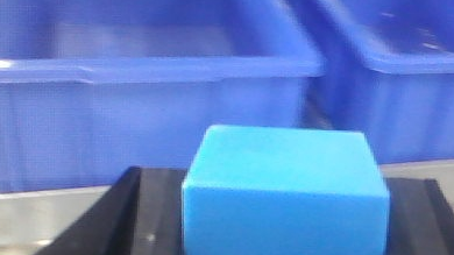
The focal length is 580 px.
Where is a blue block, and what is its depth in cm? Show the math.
Pixel: (285, 206)
Edges: (184, 241), (383, 251)
Size in the image = √((383 − 184)² + (251 − 241)²) = 199 px
Physical size ≈ 3.4 cm
Depth = focal length × physical size / size in the image = 580 × 3.4 / 199 = 9.9 cm
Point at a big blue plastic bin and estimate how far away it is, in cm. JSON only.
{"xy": [122, 41], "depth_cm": 97.0}
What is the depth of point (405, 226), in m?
0.098
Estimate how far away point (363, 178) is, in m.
0.102
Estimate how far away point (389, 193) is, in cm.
10.3
